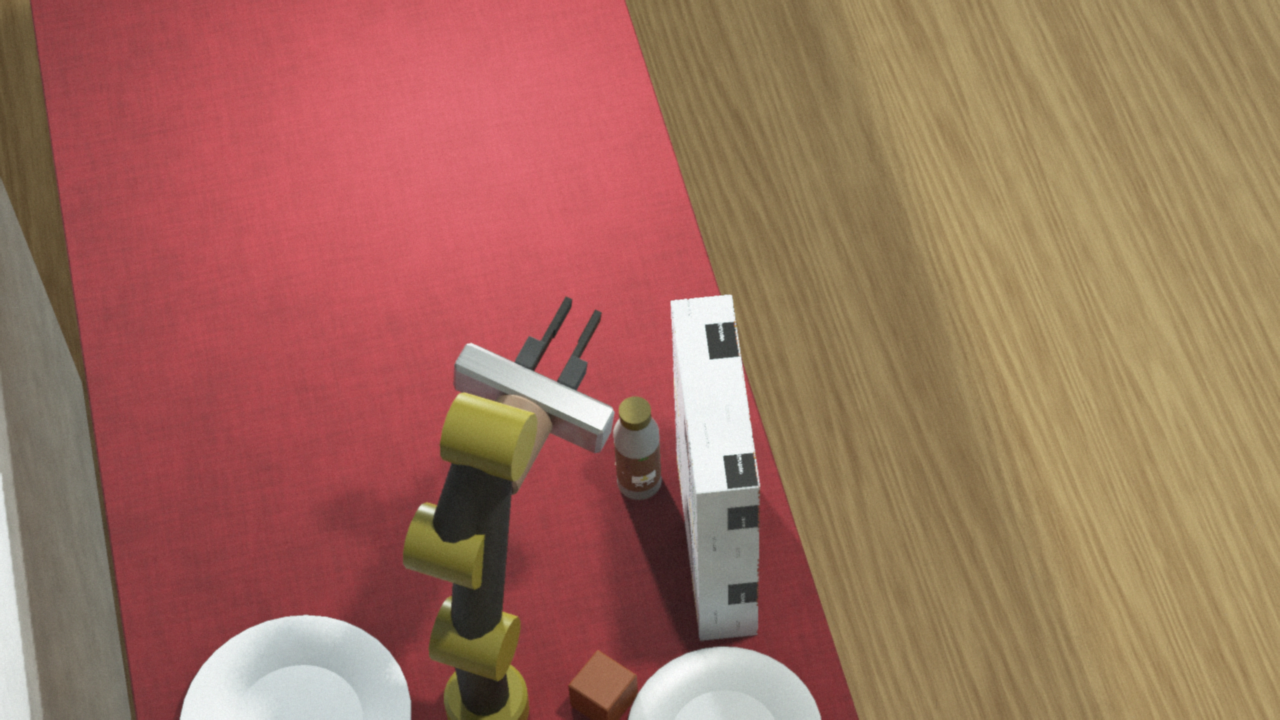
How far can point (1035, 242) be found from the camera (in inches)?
141.03

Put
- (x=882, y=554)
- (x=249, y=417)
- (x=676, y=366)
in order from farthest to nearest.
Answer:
(x=882, y=554) → (x=249, y=417) → (x=676, y=366)

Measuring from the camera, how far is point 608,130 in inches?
106.12

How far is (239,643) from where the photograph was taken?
2.35 m

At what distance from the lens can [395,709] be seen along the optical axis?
231.0 cm

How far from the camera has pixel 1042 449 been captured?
3.39 metres

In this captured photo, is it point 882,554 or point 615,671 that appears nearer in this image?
point 615,671

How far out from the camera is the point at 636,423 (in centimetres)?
233.8

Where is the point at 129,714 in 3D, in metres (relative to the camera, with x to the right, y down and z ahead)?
(-0.648, 0.450, 3.206)

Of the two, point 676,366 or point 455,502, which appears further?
point 676,366

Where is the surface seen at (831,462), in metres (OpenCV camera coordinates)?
(0.257, 0.138, 3.391)

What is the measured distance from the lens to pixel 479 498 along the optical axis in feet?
6.81

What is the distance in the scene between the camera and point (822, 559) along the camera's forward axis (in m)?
3.31

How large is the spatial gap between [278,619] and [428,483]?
0.671ft

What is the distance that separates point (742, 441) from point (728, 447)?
0.01 m

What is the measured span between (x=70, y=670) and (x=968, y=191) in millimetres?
1516

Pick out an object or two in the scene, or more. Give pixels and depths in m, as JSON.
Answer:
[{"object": "cube", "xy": [603, 689], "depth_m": 2.280}, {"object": "bottle", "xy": [637, 450], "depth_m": 2.366}]

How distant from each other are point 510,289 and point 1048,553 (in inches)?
40.70
